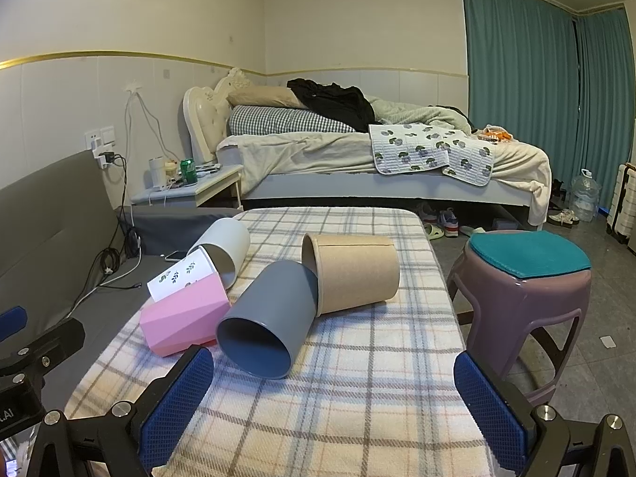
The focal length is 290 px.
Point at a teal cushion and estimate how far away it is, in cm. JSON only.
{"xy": [524, 255], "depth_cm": 49.5}
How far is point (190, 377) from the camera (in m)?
0.087
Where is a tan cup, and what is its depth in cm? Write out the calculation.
Pixel: (357, 270)
Edges: (344, 235), (360, 305)
Size in the image = sqrt((360 - 344)**2 + (305 - 235)**2) = 72 px
Physical size ~ 7.2 cm
Distance = focal length * physical size / size in the image = 290 * 7.2 / 72 = 29.0 cm
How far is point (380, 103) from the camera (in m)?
1.850
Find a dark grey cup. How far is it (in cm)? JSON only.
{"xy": [281, 296], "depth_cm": 23.9}
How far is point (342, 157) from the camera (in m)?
1.444
